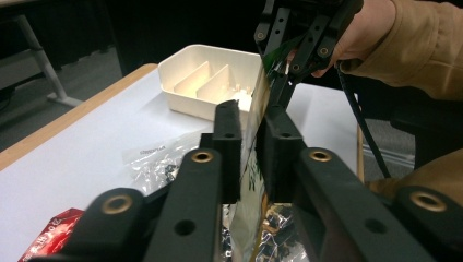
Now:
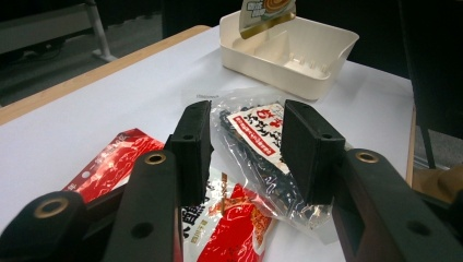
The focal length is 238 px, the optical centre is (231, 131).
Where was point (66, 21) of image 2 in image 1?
[11, 70]
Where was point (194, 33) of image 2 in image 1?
[141, 74]
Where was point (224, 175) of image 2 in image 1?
hidden
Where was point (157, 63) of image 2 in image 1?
[101, 117]
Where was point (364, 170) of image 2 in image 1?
on the gripper
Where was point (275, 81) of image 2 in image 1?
hidden
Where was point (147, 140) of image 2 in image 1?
hidden
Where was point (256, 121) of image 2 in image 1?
hidden
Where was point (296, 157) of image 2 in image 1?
on the gripper
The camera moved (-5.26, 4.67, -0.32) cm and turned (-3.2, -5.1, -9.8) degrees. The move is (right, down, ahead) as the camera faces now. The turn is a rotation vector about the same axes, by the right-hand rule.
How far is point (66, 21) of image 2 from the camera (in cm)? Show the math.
Same point in image 1: (11, 70)
Lens distortion: small
Without the rotation = (11, 70) rotated by (3.2, 5.1, 9.8) degrees = (57, 27)
Shift in x = 57 - 66 = -9 px, too small to triangulate
Estimated depth ≈ 153.3 cm
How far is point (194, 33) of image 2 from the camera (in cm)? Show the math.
Same point in image 1: (141, 74)
Lens distortion: small
Without the rotation = (141, 74) rotated by (3.2, 5.1, 9.8) degrees = (175, 49)
Shift in x = 175 - 194 = -19 px
Pixels from centre = 175 - 231 = -56 px
Depth = (focal length * move right - pixels from centre * move ahead) / shift = (238 * (-5.26) - (-56) * (-0.32)) / (-19) = (-1251.88 - 17.92) / (-19) = -1269.8 / (-19) = 66.8 cm
